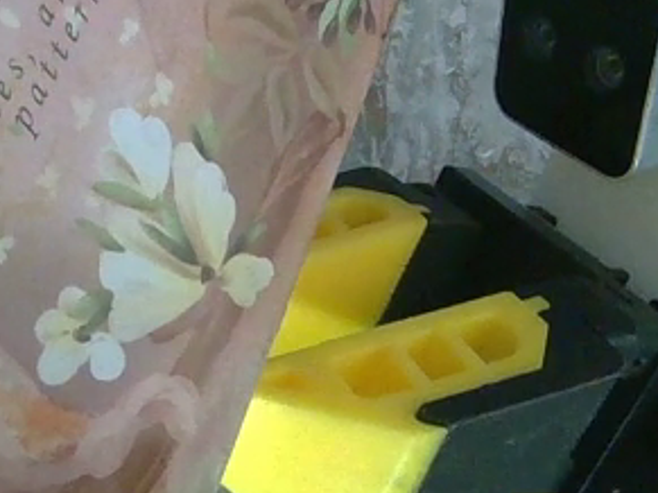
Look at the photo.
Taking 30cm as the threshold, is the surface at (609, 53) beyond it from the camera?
nope
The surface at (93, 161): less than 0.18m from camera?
yep
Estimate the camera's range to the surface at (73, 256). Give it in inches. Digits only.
4.1
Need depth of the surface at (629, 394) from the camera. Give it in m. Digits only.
0.164
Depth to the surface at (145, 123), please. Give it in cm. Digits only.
11.2
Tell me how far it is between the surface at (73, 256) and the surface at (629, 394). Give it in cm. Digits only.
10.6
